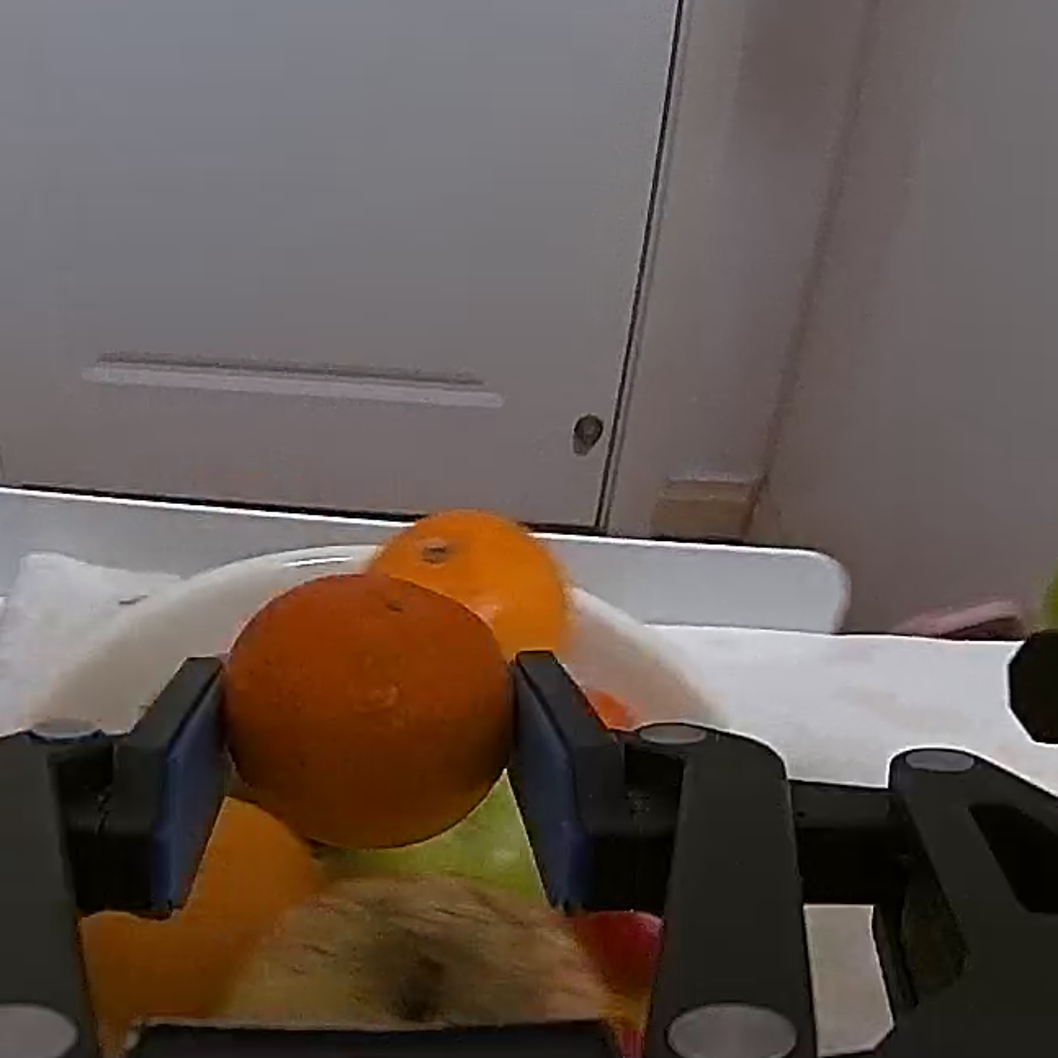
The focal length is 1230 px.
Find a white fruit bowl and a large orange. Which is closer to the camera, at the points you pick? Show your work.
White fruit bowl: pixel (185, 623), depth ≈ 32.2 cm
Large orange: pixel (367, 690), depth ≈ 13.2 cm
Depths: 13.2 < 32.2
Closer: large orange
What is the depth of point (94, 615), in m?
0.348
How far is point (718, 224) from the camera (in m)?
1.221
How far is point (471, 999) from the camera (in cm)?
19.1
